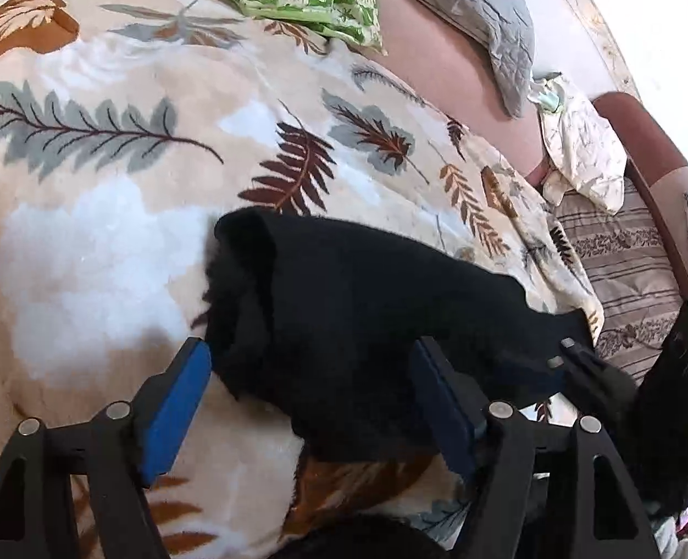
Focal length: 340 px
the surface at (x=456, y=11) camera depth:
0.457 m
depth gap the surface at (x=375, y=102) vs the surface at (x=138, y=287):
0.277 m
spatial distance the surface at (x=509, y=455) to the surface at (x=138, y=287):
0.150 m
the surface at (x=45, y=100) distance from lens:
0.118 m
